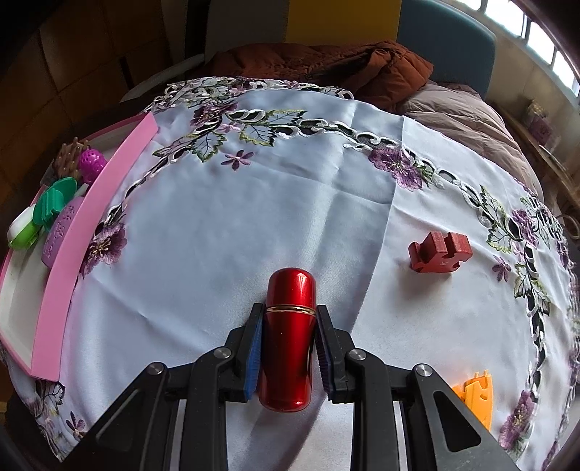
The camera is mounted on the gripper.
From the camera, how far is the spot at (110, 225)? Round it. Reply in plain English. It's roughly 15 cm from the lens.
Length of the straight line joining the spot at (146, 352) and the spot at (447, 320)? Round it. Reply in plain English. I'd say 19 cm.
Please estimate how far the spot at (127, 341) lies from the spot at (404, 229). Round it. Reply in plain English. They're about 21 cm apart.
